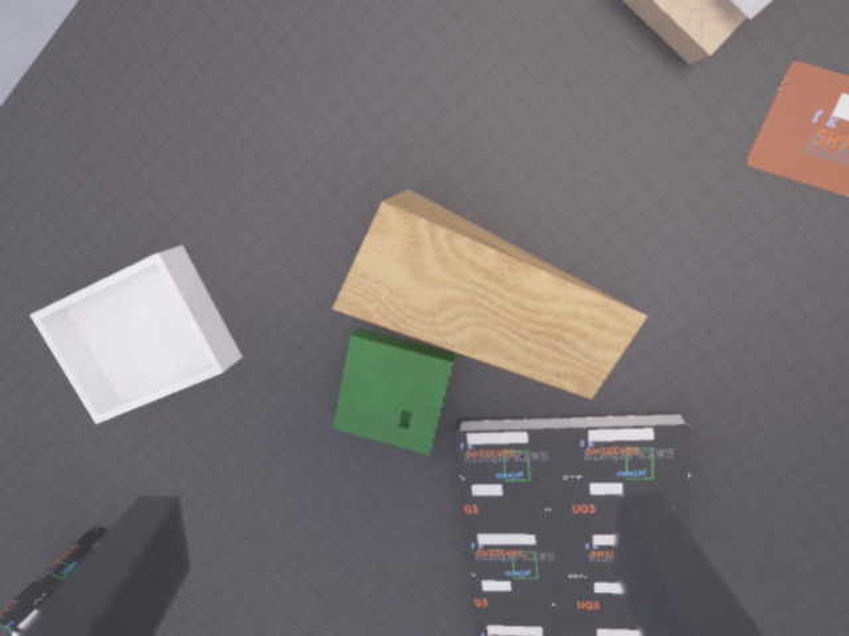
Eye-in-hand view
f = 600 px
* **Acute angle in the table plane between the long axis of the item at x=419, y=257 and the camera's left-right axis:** 27°
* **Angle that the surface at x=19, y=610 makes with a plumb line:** 0°
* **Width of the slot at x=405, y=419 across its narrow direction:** 0.3 inches
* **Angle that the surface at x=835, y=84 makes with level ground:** 0°
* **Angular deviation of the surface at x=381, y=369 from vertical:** 90°
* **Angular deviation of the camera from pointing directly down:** 19°
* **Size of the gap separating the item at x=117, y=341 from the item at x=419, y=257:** 4.1 inches
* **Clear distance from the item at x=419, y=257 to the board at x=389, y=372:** 0.6 inches
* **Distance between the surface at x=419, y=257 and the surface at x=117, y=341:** 9.5 inches
